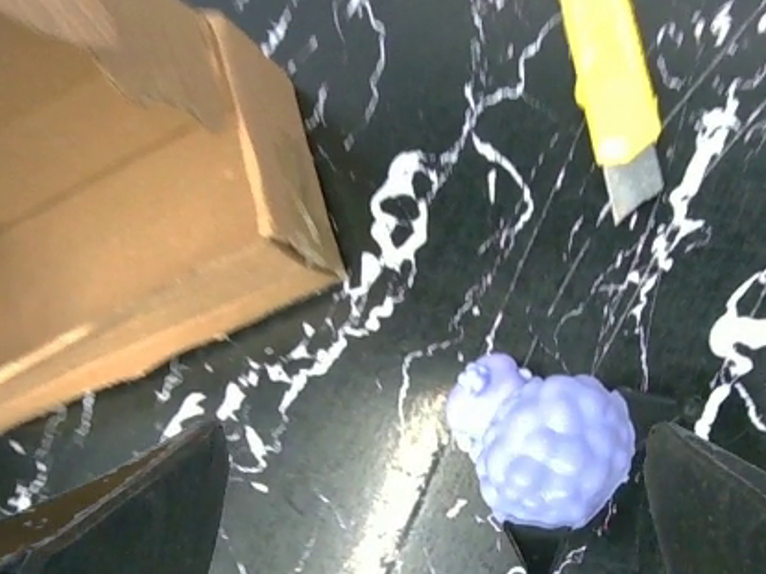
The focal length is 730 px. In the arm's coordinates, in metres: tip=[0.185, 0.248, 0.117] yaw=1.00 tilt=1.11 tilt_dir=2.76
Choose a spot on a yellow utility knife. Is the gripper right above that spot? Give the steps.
Yellow utility knife: pixel (613, 85)
Where the gripper would land: (510, 455)
Error right in the image ≈ 0.032 m
Error up in the image ≈ 0.122 m
Image right, in the arm's axes = (cos(yaw), sin(yaw)) = (cos(1.00), sin(1.00)) = (0.540, 0.841)
Image up, in the arm's axes = (-sin(yaw), cos(yaw)) = (-0.841, 0.540)
Move = error right · image right + error up · image up = 0.032 · (0.540, 0.841) + 0.122 · (-0.841, 0.540) = (-0.085, 0.093) m
Goal = tip + move = (0.185, 0.248) + (-0.085, 0.093) = (0.100, 0.341) m
Length of the move = √((-0.085)² + 0.093²) = 0.126 m
Lined up (within 0.02 m)? 0.126 ≥ 0.02, so no
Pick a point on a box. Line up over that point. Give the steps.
Box: pixel (85, 192)
Where the gripper would land: (510, 455)
Error right in the image ≈ -0.198 m
Error up in the image ≈ 0.121 m
Image right, in the arm's axes = (cos(yaw), sin(yaw)) = (cos(1.00), sin(1.00)) = (0.540, 0.841)
Image up, in the arm's axes = (-sin(yaw), cos(yaw)) = (-0.841, 0.540)
Move = error right · image right + error up · image up = -0.198 · (0.540, 0.841) + 0.121 · (-0.841, 0.540) = (-0.209, -0.101) m
Goal = tip + move = (0.185, 0.248) + (-0.209, -0.101) = (-0.024, 0.147) m
Length of the move = √((-0.209)² + (-0.101)²) = 0.232 m
Lined up to begin with (within 0.02 m)? 0.232 ≥ 0.02, so no
